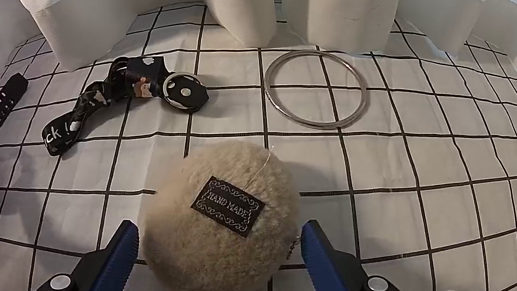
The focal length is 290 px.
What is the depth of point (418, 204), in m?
0.137
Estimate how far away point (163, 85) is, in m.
0.181
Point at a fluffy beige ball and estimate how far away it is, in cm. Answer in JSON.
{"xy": [221, 223], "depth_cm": 10.3}
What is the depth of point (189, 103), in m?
0.180
